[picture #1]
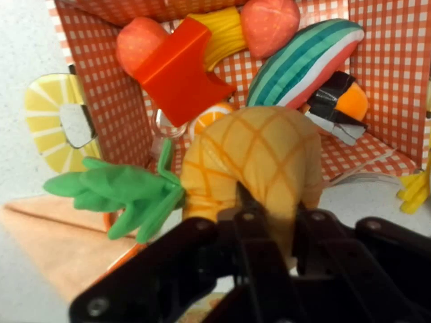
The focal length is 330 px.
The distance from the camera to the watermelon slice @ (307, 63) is 250 millimetres.
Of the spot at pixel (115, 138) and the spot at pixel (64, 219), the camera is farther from the spot at pixel (64, 219).
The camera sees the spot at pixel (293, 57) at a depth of 256 millimetres.
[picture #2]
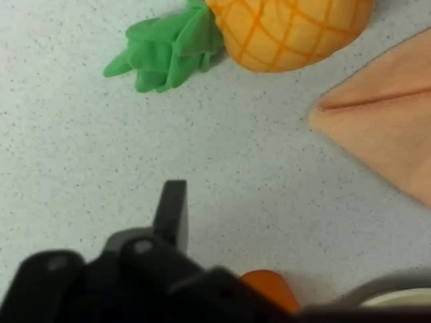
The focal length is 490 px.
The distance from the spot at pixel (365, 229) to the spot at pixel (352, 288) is 70 millimetres.
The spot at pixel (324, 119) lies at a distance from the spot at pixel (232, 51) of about 93 millimetres.
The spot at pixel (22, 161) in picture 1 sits 361 millimetres from the camera.
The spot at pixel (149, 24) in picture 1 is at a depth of 273 millimetres.
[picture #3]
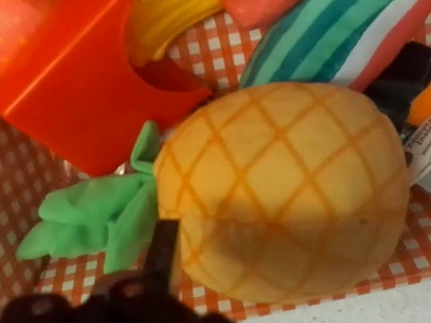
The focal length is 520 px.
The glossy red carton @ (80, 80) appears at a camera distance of 201 millimetres.
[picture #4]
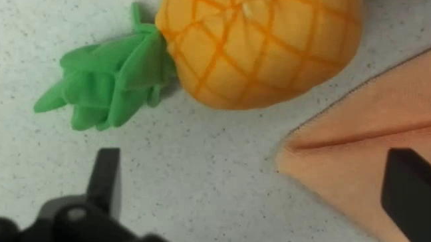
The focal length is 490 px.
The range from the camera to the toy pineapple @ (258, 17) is 215 millimetres.
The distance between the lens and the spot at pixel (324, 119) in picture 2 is 358 millimetres.
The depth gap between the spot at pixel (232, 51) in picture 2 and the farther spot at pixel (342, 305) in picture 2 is 176 millimetres.
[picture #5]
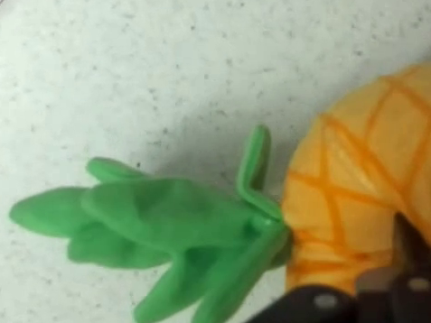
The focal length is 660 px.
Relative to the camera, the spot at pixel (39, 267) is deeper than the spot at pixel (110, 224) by 78 millimetres.
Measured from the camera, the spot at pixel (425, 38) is 232 millimetres away.
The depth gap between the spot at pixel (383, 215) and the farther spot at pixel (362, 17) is 78 millimetres.
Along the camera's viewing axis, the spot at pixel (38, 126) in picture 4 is 289 millimetres out.
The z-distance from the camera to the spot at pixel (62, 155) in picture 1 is 245 millimetres.
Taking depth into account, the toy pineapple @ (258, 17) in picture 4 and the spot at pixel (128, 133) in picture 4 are 128 millimetres apart.
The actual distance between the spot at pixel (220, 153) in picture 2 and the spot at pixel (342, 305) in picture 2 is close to 212 millimetres.
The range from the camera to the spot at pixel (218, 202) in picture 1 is 164 millimetres.
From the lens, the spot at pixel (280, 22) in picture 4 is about 215 millimetres away.
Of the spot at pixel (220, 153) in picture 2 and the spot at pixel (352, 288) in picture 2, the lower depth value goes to the spot at pixel (220, 153) in picture 2.
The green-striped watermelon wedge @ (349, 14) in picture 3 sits 206 millimetres from the camera.
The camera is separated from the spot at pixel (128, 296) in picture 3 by 113 millimetres.
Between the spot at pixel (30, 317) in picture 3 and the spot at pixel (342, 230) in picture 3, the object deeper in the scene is the spot at pixel (342, 230) in picture 3.
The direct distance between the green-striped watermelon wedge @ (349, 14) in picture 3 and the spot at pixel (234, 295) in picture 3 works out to 117 millimetres.
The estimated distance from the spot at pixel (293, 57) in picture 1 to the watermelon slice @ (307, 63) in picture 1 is 13 millimetres.
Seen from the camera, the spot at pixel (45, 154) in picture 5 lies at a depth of 262 millimetres.
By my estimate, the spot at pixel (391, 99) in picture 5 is 164 millimetres from the camera.
